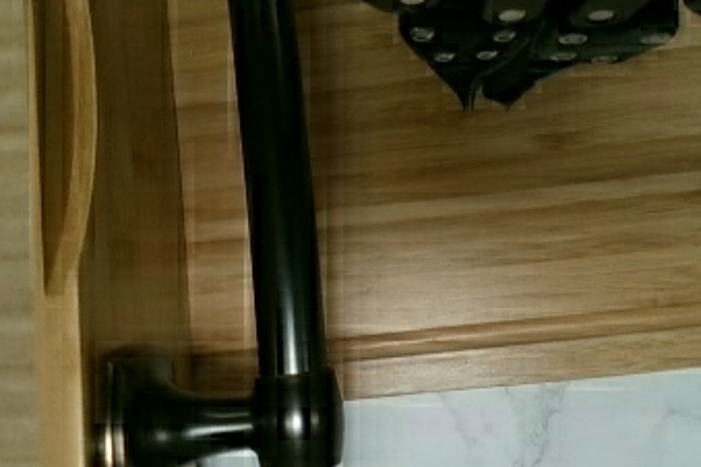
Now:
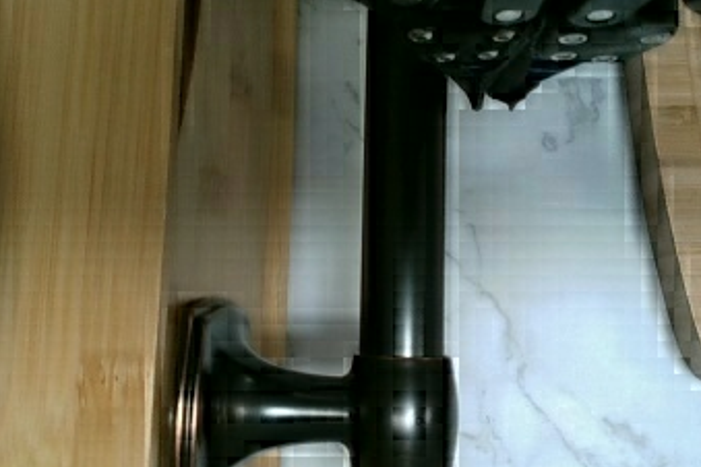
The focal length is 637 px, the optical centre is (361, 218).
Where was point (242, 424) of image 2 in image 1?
moved
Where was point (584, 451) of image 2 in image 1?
out of view
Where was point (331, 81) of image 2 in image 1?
out of view
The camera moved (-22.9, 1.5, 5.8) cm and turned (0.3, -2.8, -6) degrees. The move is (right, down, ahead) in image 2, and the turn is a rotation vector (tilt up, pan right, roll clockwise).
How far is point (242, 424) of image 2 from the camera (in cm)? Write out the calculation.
In image 1: it moved, so can't triangulate
Depth ≈ 12.5 cm
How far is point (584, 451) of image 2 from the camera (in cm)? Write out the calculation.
In image 1: out of view, so can't triangulate
Depth ≈ 22.4 cm
